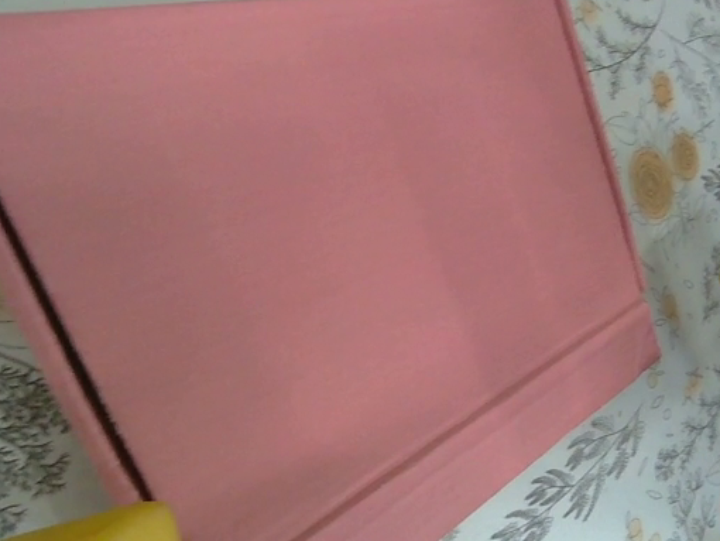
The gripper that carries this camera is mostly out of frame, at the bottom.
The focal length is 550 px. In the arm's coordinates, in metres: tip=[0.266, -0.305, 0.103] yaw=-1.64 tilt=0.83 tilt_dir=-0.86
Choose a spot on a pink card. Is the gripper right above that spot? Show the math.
Pink card: at (309, 242)
Going straight down, the gripper lands at: (311, 475)
Gap right in the image ~ -0.001 m
Gap up in the image ~ 0.060 m
Image right, in the arm's axes = (cos(yaw), sin(yaw)) = (cos(-1.64), sin(-1.64)) = (-0.069, -0.998)
Image up, in the arm's axes = (-sin(yaw), cos(yaw)) = (0.998, -0.069)
Move = gap right * image right + gap up * image up = -0.001 * (-0.069, -0.998) + 0.060 * (0.998, -0.069) = (0.060, -0.003) m
Goal = tip + move = (0.266, -0.305) + (0.060, -0.003) = (0.326, -0.308) m
Length of the move = sqrt(0.060**2 + (-0.003)**2) = 0.060 m
Lined up (within 0.02 m)? 0.060 >= 0.02, so no
